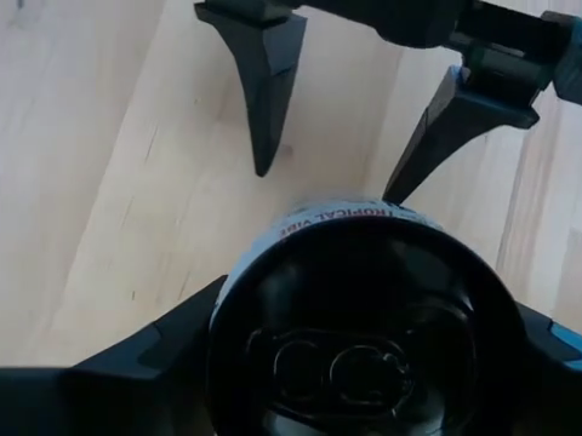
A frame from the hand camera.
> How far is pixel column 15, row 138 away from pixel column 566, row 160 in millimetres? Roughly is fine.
335
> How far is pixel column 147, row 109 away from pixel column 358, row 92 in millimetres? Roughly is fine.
124
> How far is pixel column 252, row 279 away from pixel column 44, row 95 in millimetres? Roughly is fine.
201
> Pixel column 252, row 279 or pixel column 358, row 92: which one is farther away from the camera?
pixel column 358, row 92
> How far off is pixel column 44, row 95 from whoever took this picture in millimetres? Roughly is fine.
212
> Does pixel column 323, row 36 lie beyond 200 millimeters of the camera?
yep
